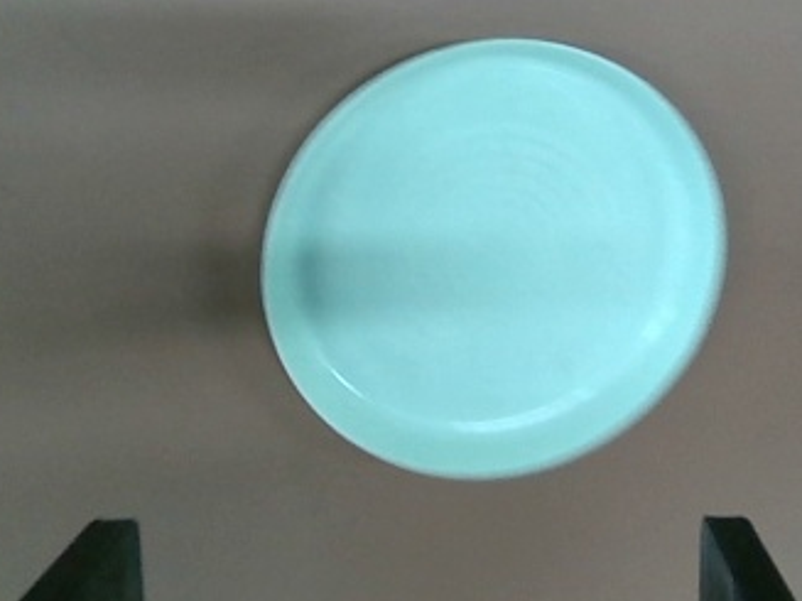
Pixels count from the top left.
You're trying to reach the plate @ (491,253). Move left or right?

Right.

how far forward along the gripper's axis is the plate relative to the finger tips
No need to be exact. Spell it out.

Twenty-three centimetres.

